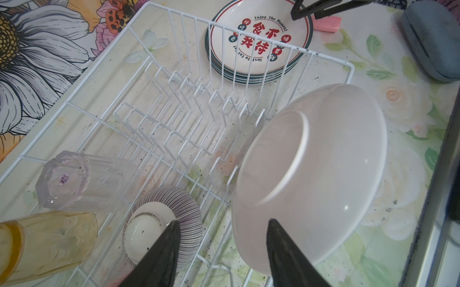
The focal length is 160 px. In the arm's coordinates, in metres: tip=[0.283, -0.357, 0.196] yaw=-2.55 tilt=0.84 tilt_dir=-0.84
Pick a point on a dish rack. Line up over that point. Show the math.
Dish rack: at (157, 112)
Where the gripper would land: (239, 214)
Offset right in the image ≈ -0.165 m
Offset up in the image ≈ 0.184 m
Image right, in the arm's axes = (cos(yaw), sin(yaw)) = (cos(-2.55), sin(-2.55)) = (-0.830, -0.558)
Image up, in the arm's axes = (-sin(yaw), cos(yaw)) = (0.558, -0.830)
Move = offset right × image right + offset up × image up = -0.165 × (-0.830, -0.558) + 0.184 × (0.558, -0.830) = (0.240, -0.061) m
Target = tip + move = (0.283, -0.357) + (0.240, -0.061) = (0.523, -0.418) m
Distance to move = √(0.240² + (-0.061)²) = 0.248 m
Already lined up (within 0.02 m)? 0.248 ≥ 0.02, so no
